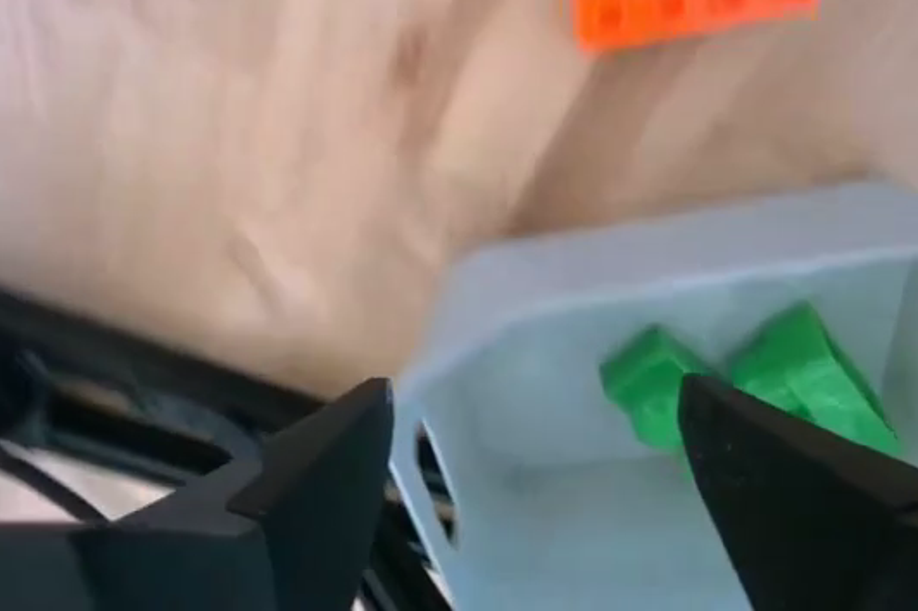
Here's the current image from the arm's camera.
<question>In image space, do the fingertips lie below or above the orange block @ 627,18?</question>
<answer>In the image, the fingertips are below the orange block @ 627,18.</answer>
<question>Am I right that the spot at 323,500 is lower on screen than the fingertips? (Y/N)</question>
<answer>Y.</answer>
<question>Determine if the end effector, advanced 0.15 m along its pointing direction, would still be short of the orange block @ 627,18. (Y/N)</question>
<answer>N</answer>
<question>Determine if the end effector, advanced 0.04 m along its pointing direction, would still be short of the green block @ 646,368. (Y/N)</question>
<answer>Y</answer>
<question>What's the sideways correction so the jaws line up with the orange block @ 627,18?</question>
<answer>Just about 0.029 m to the right.</answer>
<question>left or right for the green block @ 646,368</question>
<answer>Right, I think.</answer>
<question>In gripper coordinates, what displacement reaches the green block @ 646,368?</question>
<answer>The gripper should go 0.052 m to the right, 0.042 m down and 0.100 m forward.</answer>
